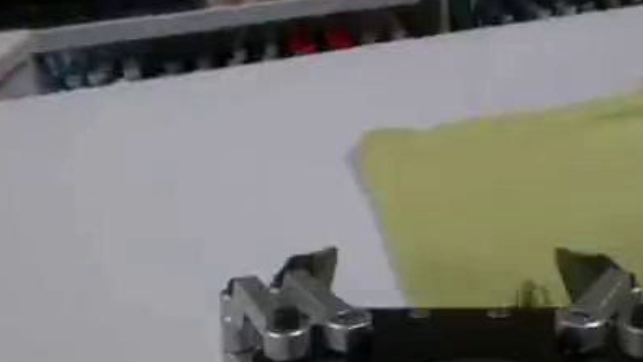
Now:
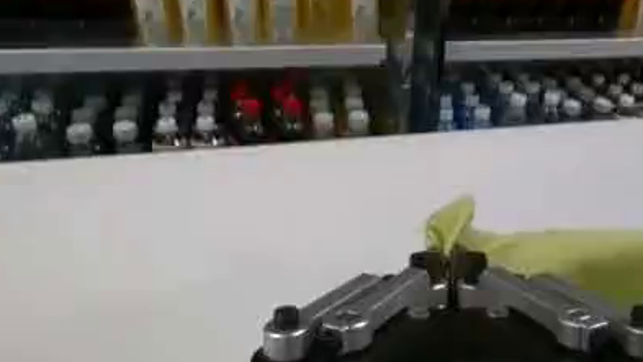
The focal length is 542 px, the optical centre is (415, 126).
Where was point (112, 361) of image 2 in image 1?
[223, 182]
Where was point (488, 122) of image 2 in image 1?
hidden
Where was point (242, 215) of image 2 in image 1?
[307, 97]
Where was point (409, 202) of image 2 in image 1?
[441, 78]
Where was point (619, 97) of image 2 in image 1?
out of view
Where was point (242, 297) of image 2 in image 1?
[312, 143]
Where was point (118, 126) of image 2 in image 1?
hidden
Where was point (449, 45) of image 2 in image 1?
out of view
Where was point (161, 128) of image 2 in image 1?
hidden
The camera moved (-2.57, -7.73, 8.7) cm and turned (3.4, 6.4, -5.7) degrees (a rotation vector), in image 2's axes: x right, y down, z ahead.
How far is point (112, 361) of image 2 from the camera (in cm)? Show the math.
In image 1: (223, 182)
Lens distortion: small
With the camera's turn undone = (223, 182) rotated by (-3.4, -6.4, 5.7) degrees = (144, 195)
Disparity in y = 195 - 361 = -166 px
Pixels from centre = 195 - 126 = 69 px
Depth = (focal length * move down - pixels from centre * move ahead) / disparity = (542 * (-7.73) - 69 * 8.7) / (-166) = (-4189.66 - 600.3) / (-166) = -4789.96 / (-166) = 28.9 cm
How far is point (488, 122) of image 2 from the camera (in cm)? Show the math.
In image 1: hidden, so can't triangulate
Depth: about 115.8 cm
